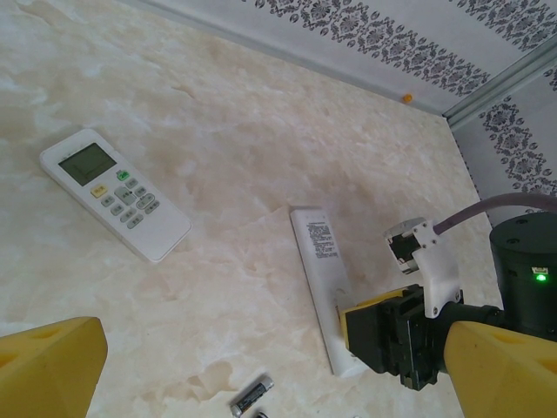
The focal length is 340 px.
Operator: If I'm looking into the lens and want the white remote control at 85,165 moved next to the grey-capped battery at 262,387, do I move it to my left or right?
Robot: Left.
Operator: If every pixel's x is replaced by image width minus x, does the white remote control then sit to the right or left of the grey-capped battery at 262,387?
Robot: Right.
